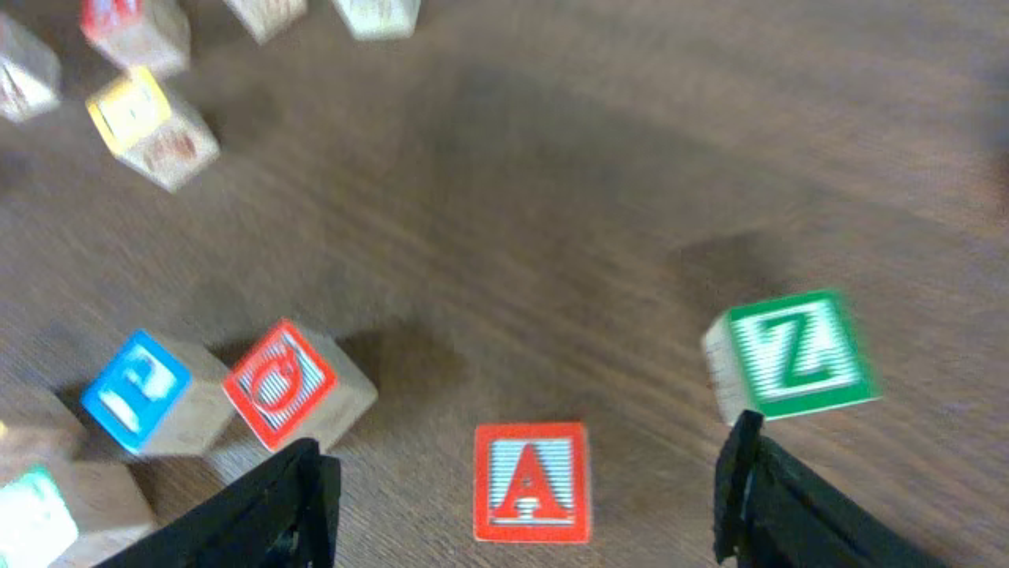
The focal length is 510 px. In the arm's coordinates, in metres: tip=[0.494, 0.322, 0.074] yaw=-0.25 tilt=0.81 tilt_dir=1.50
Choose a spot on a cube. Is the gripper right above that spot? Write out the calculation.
Cube: pixel (790, 369)
Going straight down, the gripper lands at: (531, 473)
Offset right in the picture ≈ 0.070 m
Offset up in the picture ≈ 0.026 m
Picture right, in the arm's axes = (cos(yaw), sin(yaw)) = (cos(-0.25), sin(-0.25)) = (0.969, -0.247)
Picture up, in the arm's axes = (-sin(yaw), cos(yaw)) = (0.247, 0.969)
Move = offset right × picture right + offset up × picture up = 0.070 × (0.969, -0.247) + 0.026 × (0.247, 0.969) = (0.074, 0.008) m
Target = tip + move = (0.494, 0.322) + (0.074, 0.008) = (0.568, 0.330) m
Distance to move = √(0.074² + 0.008²) = 0.074 m
Lined up (within 0.02 m)? 0.074 ≥ 0.02, so no
